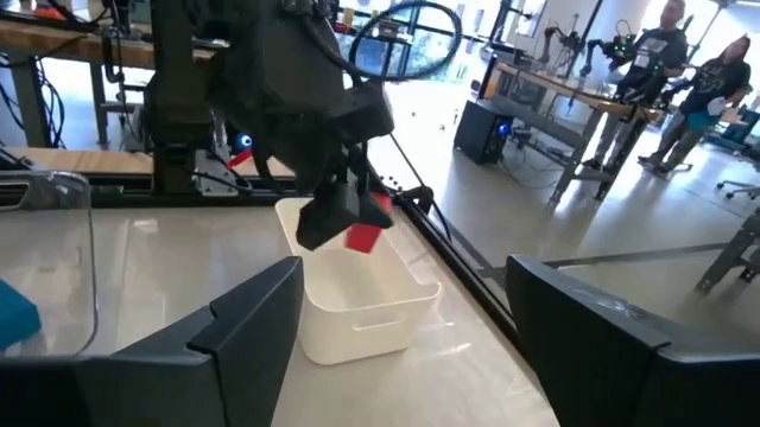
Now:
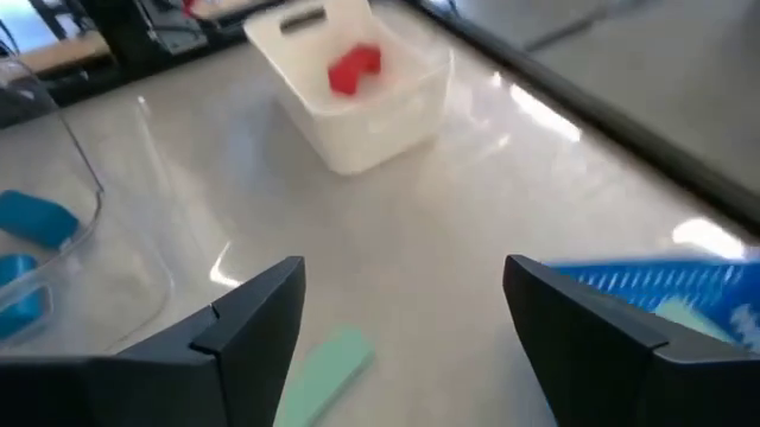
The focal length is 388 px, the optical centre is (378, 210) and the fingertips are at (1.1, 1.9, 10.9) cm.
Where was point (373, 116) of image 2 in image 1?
[360, 320]
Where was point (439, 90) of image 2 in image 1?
[421, 311]
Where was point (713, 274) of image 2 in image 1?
out of view
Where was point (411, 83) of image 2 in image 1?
[401, 300]
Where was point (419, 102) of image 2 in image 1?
[402, 317]
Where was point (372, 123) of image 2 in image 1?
[356, 321]
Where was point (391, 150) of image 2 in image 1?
[364, 351]
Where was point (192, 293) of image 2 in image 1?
out of view
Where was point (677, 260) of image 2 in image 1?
out of view
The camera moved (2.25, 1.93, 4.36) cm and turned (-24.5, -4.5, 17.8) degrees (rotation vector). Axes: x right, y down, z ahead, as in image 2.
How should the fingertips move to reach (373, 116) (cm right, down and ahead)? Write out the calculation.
Match in image 1: (360, 320)
Lens distortion: small
With the camera's turn undone = (360, 320) rotated by (24.5, 4.5, -17.8) degrees = (399, 149)
Shift in y = 149 - 116 = 33 px
Pixels from centre = 149 - 210 = -61 px
Depth = (focal length * move down - pixels from centre * move ahead) / shift = (388 * 1.93 - (-61) * 4.36) / 33 = (748.84 - (-265.96)) / 33 = 1014.8 / 33 = 30.8 cm
Right of the camera = (x - centre x) * depth / focal length = (373 - 378) * 30.8 / 388 = -0.4 cm
Down from the camera = (y - centre y) * depth / focal length = (116 - 210) * 30.8 / 388 = -7.5 cm
Offset = (right, down, depth) - fingertips = (-0.4, -7.5, 30.8) - (1.1, 1.9, 10.9) = (-1.5, -9.4, 19.9) cm
Between the fingers? no
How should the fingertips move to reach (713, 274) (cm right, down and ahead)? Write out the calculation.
Match in image 1: out of view, so can't triangulate
Depth ≈ 23.8 cm
Right of the camera ≈ 20.9 cm
Down from the camera ≈ 4.0 cm
Offset = (right, down, depth) - fingertips = (20.9, 4.0, 23.8) - (1.1, 1.9, 10.9) = (19.8, 2.1, 12.9) cm
Between the fingers? no
